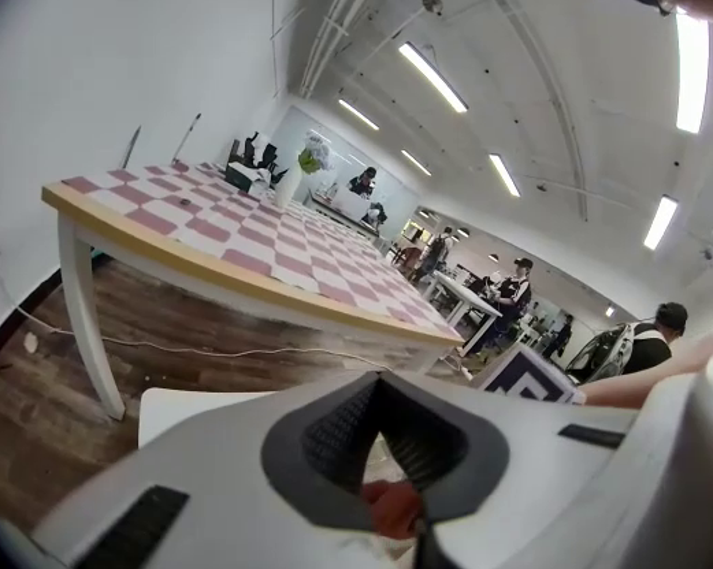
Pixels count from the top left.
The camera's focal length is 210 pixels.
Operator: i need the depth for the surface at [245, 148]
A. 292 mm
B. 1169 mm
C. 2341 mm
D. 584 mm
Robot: C.
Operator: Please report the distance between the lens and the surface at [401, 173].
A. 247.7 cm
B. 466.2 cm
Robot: B.
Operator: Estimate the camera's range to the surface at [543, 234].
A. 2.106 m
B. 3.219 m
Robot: B.
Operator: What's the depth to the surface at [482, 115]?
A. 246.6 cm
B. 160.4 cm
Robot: A.
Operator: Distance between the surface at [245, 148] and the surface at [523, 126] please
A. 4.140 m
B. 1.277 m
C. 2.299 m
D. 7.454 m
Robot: A.
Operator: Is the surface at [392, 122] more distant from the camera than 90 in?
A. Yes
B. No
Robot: A.
